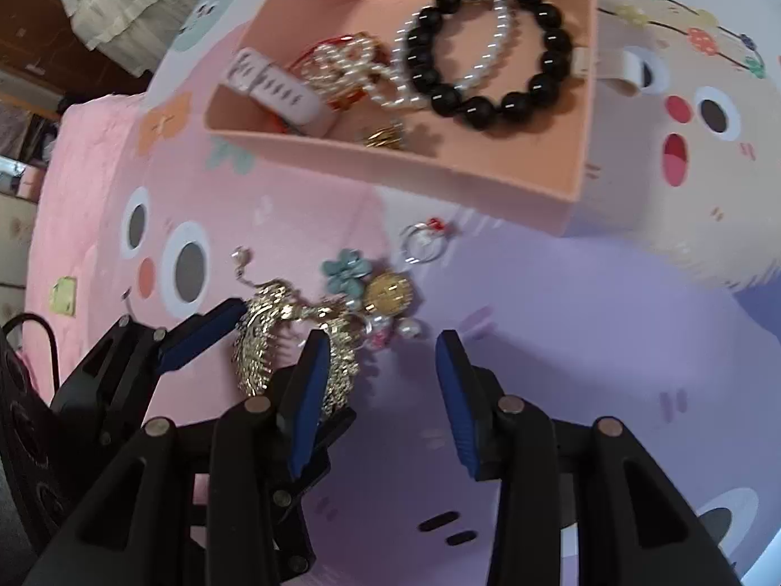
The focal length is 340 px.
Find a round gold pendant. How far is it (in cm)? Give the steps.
Pixel: (388, 292)
Endpoints: (366, 290), (412, 297)
Size in pixels = √((412 − 366)² + (297 − 290)²) = 47 px
Physical size ≈ 2.0 cm
Distance = focal length × physical size / size in pixels = 340 × 2.0 / 47 = 14.5 cm
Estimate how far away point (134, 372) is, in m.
0.123
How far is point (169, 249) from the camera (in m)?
0.224
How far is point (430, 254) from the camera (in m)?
0.143
